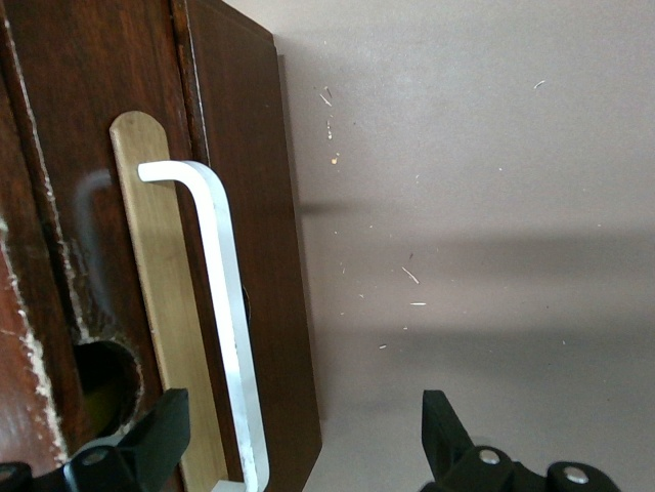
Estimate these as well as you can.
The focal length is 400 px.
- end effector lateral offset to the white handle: left by 39 mm
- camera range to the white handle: 154 mm
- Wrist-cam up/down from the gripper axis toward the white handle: up
